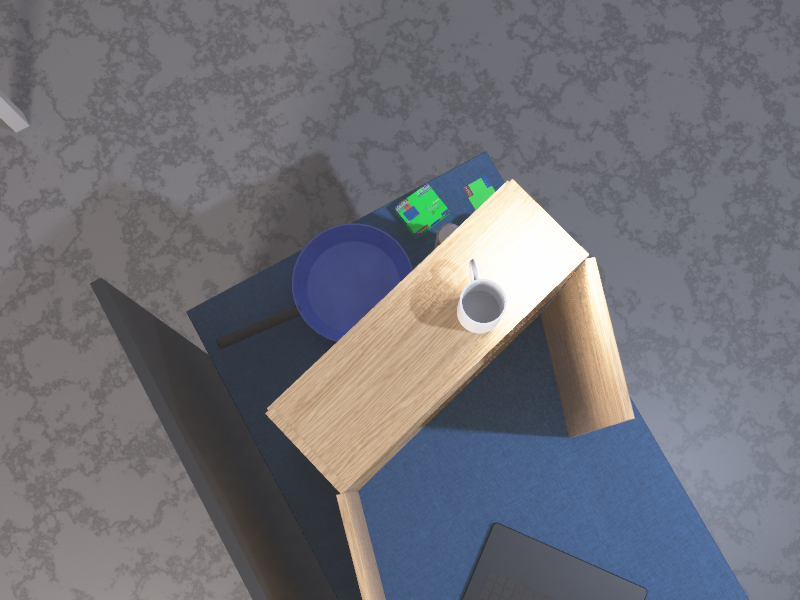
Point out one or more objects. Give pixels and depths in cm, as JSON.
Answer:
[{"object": "box", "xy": [421, 210], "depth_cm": 224.2}, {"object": "pan", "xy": [337, 281], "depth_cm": 224.2}]

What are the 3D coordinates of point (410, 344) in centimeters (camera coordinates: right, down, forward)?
(1.6, 6.6, 166.8)

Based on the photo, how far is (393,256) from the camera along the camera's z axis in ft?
7.352

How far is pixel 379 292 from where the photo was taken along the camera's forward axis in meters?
2.239

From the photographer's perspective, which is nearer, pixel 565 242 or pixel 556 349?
pixel 565 242

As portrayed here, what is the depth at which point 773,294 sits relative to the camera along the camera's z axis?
3.003 m

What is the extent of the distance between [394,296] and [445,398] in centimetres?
31.2

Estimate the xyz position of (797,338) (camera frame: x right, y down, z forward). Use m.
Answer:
(1.053, 0.102, 2.983)

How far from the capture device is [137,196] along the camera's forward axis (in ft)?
9.986

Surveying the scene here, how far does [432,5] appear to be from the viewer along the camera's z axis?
10.292 ft

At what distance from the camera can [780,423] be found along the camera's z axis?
9.663 feet

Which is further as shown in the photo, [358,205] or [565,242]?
[358,205]

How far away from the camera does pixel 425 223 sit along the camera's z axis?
2.238 m

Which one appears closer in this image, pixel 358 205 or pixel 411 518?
pixel 411 518

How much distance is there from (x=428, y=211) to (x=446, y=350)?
2.060ft

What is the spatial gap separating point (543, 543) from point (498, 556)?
0.090 metres

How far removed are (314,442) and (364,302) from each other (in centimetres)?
62.8

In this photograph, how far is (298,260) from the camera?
2208mm
